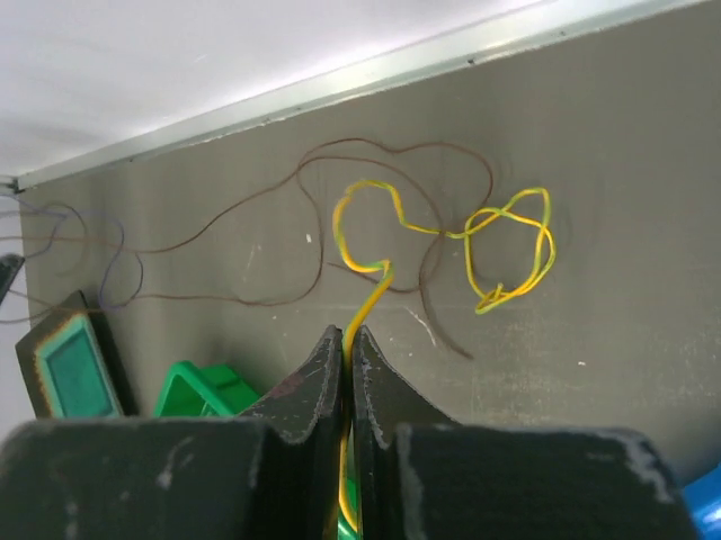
From the viewpoint of this photo, the point at column 154, row 521 is 3.0 centimeters away.
From the viewpoint of this photo, the point at column 76, row 91 is 42.7 centimeters away.
From the viewpoint of this photo, the point at column 237, row 149 is 46.0 centimeters away.
From the viewpoint of this photo, the point at column 107, row 52 is 35.8 centimeters away.
From the viewpoint of this photo, the point at column 53, row 379 is 64.2 centimeters away.
From the viewpoint of this photo, the point at column 79, row 65 is 37.8 centimeters away.
